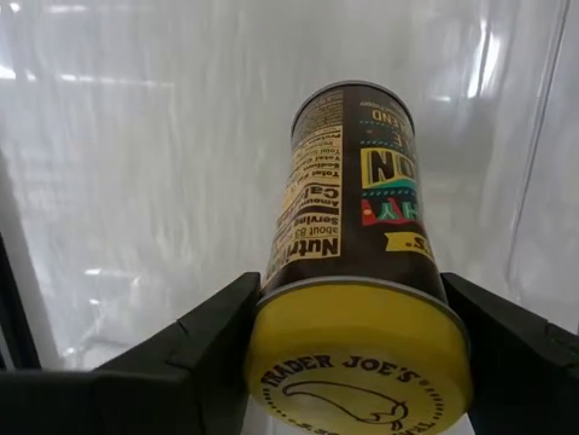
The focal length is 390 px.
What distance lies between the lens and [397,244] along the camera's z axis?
82 mm

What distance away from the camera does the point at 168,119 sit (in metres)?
0.205

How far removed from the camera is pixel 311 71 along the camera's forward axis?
0.182 meters

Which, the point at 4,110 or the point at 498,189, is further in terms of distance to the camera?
the point at 4,110

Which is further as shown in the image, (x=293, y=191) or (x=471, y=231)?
(x=471, y=231)

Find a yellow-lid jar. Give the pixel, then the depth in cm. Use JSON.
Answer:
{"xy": [348, 218], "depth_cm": 8.8}

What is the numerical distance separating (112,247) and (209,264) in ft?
0.200

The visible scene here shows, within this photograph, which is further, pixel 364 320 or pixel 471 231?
pixel 471 231

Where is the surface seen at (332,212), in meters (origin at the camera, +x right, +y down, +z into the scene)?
(0.010, -0.001, 0.090)

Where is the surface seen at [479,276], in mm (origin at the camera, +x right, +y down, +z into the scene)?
(100, 31, 199)

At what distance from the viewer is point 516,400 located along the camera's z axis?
0.218 feet

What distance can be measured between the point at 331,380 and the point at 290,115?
143 millimetres

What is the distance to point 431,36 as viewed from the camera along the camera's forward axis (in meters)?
0.166

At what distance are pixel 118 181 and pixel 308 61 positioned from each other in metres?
0.124

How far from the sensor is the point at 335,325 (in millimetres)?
67

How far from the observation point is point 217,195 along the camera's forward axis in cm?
21.5

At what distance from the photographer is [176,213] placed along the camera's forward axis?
0.224m

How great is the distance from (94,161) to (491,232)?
21.5 cm
